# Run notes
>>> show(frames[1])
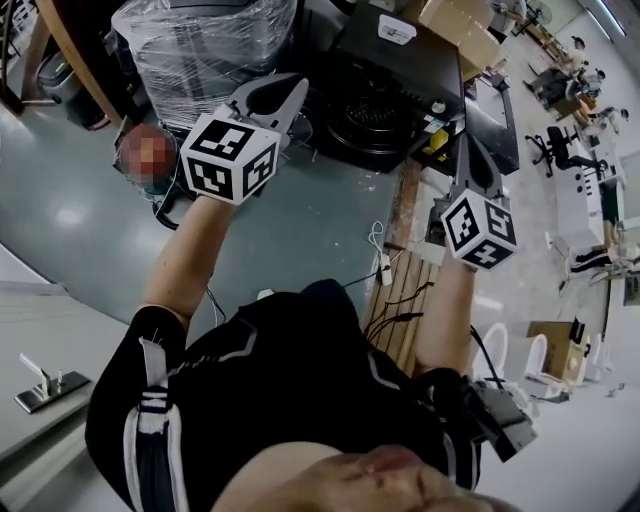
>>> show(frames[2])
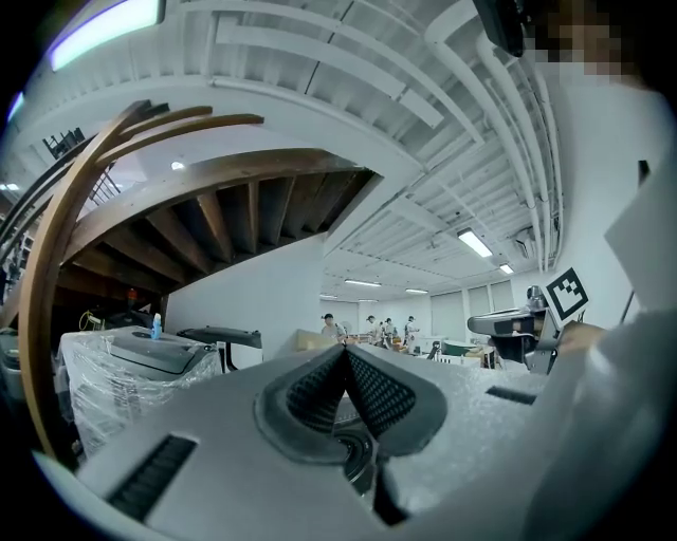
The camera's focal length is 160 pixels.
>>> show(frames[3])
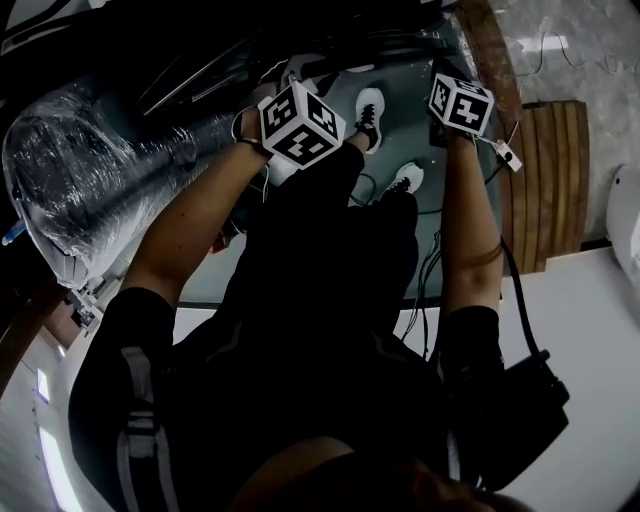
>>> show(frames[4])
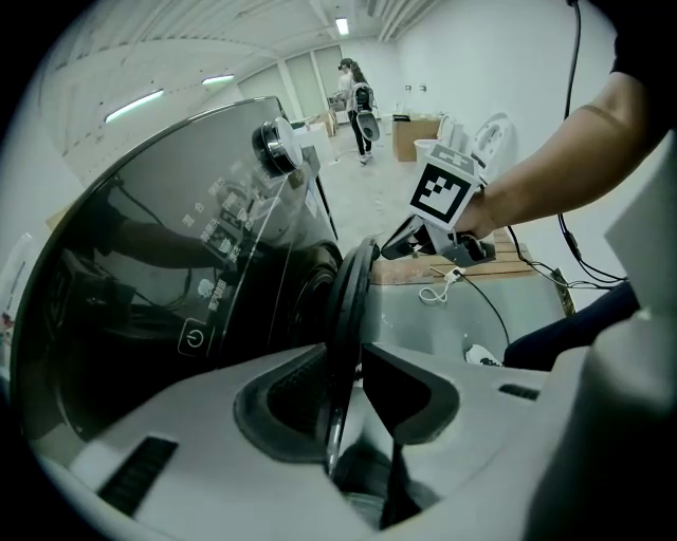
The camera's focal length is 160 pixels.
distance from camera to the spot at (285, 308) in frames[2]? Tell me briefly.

Estimated at 1.81 m.

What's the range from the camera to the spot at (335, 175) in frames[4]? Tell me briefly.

Depth: 2.20 m.

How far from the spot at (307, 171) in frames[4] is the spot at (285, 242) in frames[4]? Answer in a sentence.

That's roughly 0.16 m.

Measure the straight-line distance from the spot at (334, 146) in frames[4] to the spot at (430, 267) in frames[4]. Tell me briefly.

About 3.43 m.

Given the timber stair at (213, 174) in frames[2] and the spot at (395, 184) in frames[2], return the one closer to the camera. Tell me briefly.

Looks like the timber stair at (213, 174) in frames[2].

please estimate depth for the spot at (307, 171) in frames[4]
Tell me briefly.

Approximately 0.24 m.

